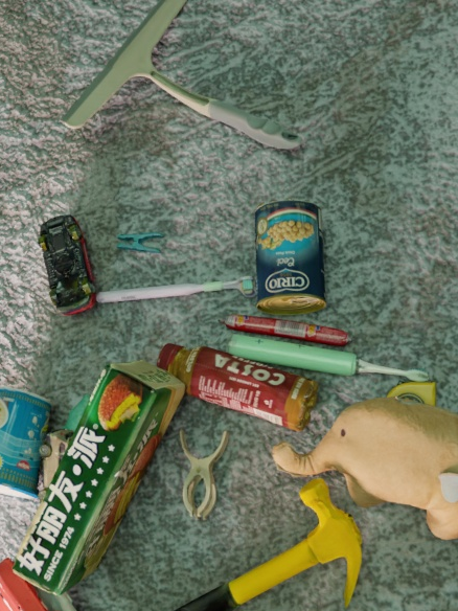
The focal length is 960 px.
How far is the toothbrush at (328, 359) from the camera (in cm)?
104.1
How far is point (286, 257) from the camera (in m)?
1.007
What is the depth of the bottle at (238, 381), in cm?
104.2
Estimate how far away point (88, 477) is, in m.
0.969
